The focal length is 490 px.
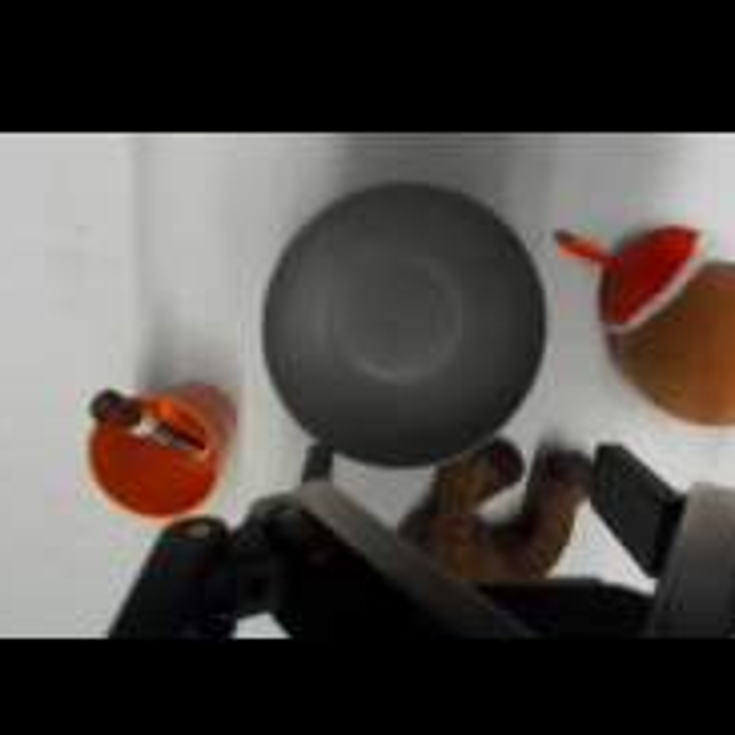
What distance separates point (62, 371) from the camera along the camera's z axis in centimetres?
35.8

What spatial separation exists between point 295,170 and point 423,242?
0.10m

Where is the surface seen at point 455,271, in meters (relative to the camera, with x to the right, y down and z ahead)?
(0.063, -0.068, 0.348)

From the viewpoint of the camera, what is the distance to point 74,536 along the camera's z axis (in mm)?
384

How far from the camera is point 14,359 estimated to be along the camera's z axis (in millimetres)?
355

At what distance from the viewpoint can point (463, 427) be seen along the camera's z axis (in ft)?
1.08

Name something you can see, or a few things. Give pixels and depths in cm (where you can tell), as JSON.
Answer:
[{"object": "toy", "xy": [483, 552], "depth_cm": 35.1}, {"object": "potato", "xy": [712, 339], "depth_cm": 28.2}, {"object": "cup", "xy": [158, 451]}, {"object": "bowl", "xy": [403, 323], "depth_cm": 35.8}]

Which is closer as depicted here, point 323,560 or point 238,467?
point 323,560

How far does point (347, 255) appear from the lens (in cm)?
34.0

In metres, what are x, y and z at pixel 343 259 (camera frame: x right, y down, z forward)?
(-0.017, -0.075, 0.342)

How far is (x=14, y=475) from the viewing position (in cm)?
37.3

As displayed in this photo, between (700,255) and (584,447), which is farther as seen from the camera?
(584,447)

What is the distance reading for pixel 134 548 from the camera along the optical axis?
0.39 meters

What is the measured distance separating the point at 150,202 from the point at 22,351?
14.5cm

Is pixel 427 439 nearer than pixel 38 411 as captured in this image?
Yes

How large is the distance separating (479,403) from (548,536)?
0.395ft

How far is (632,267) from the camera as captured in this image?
0.32 metres

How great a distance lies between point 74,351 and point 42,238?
3.13 inches
